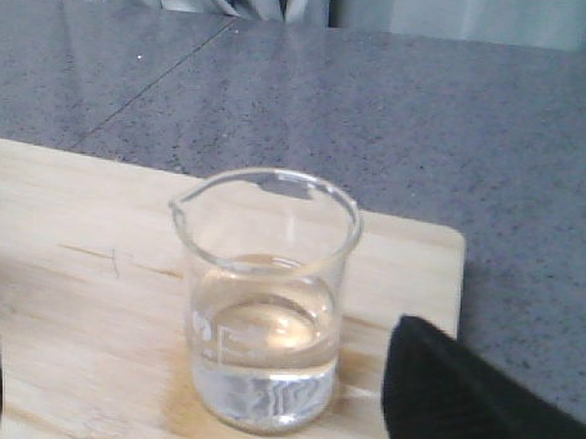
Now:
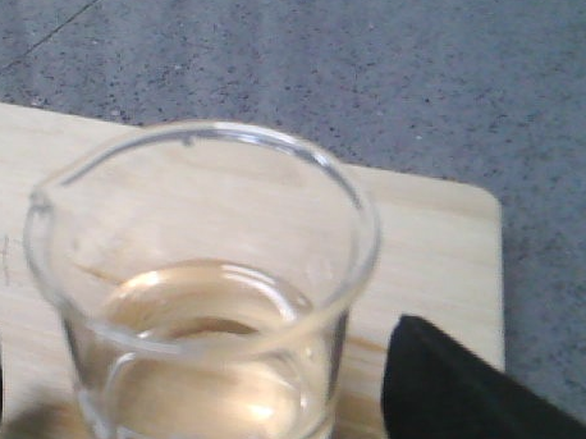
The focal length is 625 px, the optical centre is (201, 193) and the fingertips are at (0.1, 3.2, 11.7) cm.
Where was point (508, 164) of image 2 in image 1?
[481, 216]
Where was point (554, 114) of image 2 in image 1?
[521, 180]
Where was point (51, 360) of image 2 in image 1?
[153, 323]
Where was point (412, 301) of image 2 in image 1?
[396, 298]
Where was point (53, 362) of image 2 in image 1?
[155, 325]
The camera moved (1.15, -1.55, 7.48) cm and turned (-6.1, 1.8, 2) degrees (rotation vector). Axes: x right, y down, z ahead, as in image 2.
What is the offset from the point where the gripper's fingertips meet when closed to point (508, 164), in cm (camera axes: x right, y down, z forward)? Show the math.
In image 1: (481, 216)
Lens distortion: small
Corrected for the turn = (481, 216) rotated by (6.1, -1.8, -2) degrees = (458, 140)
Disparity in x = 458 - 508 = -50 px
Pixels from centre = 458 - 201 = 257 px
Depth = (focal length * move right - pixels from centre * move ahead) / disparity = (625 * 1.15 - 257 * 7.48) / (-50) = (718.75 - 1922.36) / (-50) = -1203.61 / (-50) = 24.1 cm
Right of the camera = (x - centre x) * depth / focal length = (508 - 201) * 24.1 / 625 = 11.8 cm
Down from the camera = (y - centre y) * depth / focal length = (164 - 193) * 24.1 / 625 = -1.1 cm
From the fingertips = (right, down, depth) - fingertips = (11.8, -1.1, 24.1) - (0.1, 3.2, 11.7) = (11.7, -4.3, 12.4) cm
Between the fingers? no
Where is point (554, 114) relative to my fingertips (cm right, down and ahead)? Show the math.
In image 1: (521, 180)
Lens distortion: small
Corrected for the turn = (521, 180) rotated by (6.1, -1.8, -2) degrees = (497, 103)
Disparity in x = 497 - 554 = -57 px
Pixels from centre = 497 - 201 = 296 px
Depth = (focal length * move right - pixels from centre * move ahead) / disparity = (625 * 1.15 - 296 * 7.48) / (-57) = (718.75 - 2214.08) / (-57) = -1495.33 / (-57) = 26.2 cm
Right of the camera = (x - centre x) * depth / focal length = (554 - 201) * 26.2 / 625 = 14.8 cm
Down from the camera = (y - centre y) * depth / focal length = (114 - 193) * 26.2 / 625 = -3.3 cm
From the fingertips = (right, down, depth) - fingertips = (14.8, -3.3, 26.2) - (0.1, 3.2, 11.7) = (14.7, -6.5, 14.5) cm
Between the fingers? no
